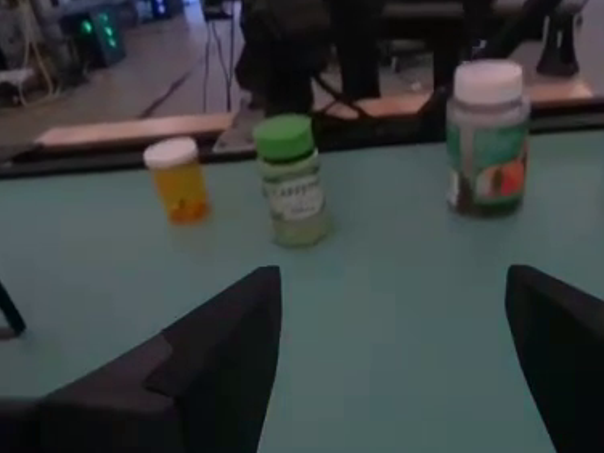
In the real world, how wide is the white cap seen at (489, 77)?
0.048 metres
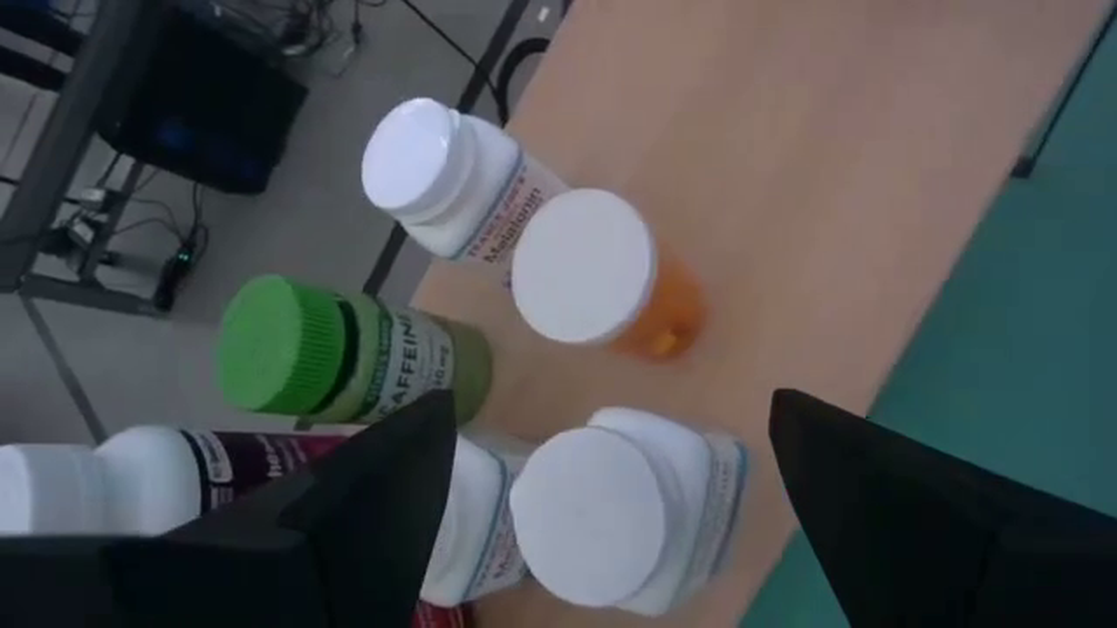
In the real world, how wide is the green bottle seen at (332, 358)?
0.043 metres
